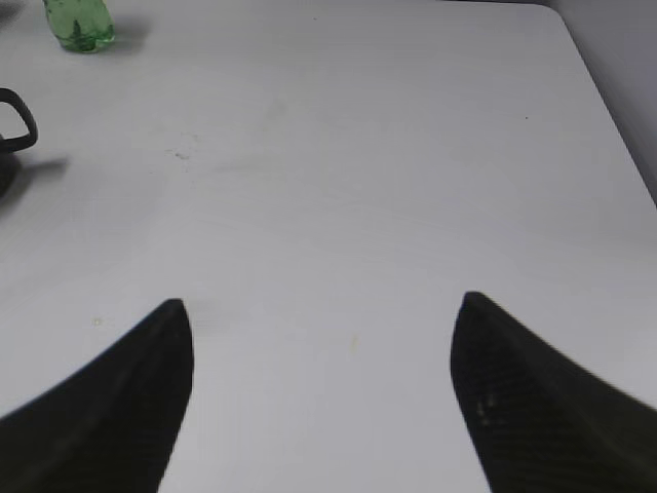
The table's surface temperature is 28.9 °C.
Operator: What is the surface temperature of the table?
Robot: 28.9 °C
Operator: What is the depth value of the green bottle seen at (x=77, y=23)?
Robot: about 51 cm
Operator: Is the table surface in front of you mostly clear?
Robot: Yes, most of the table surface is empty.
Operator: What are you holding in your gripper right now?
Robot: I'm not holding anything; there is nothing between the fingers.
Operator: Find which of point (x=75, y=396) and point (x=260, y=158) lies farther from the camera.
Robot: point (x=260, y=158)
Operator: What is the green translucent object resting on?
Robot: The white table
